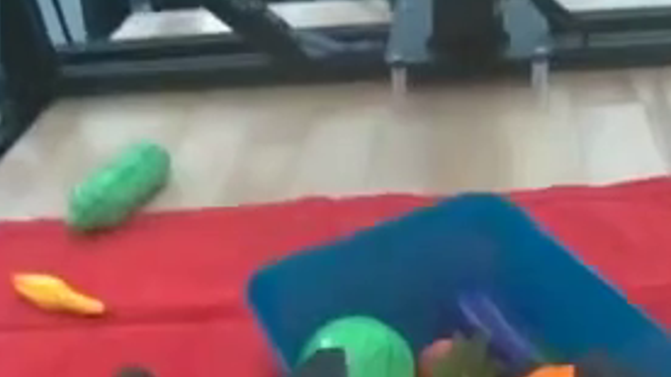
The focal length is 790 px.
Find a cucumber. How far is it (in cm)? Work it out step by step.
Location: (127, 181)
Edges: (68, 224), (167, 154)
Span in pixels = √((167 − 68)² + (224 − 154)²) = 121 px
Actual span ≈ 8.1 cm
Depth = focal length × actual span / span in pixels = 790 × 8.1 / 121 = 52.9 cm
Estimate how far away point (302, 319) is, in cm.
35.3
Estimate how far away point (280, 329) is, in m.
0.34
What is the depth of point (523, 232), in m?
0.35
